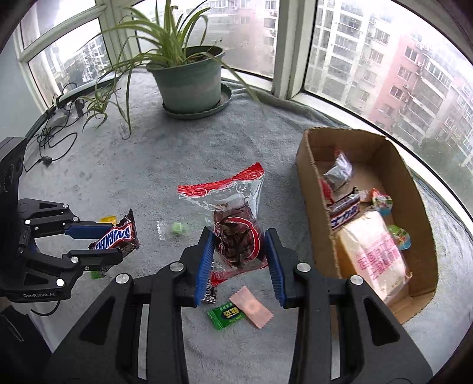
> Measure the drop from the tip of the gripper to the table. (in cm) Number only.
7.8
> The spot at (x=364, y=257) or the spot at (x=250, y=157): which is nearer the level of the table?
spot at (x=250, y=157)
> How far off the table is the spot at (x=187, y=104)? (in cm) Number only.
3.3
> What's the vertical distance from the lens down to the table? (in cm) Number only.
20.7
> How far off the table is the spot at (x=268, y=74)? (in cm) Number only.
3.3
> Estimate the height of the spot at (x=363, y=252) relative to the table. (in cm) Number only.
4.7
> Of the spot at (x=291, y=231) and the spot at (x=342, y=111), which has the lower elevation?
spot at (x=291, y=231)
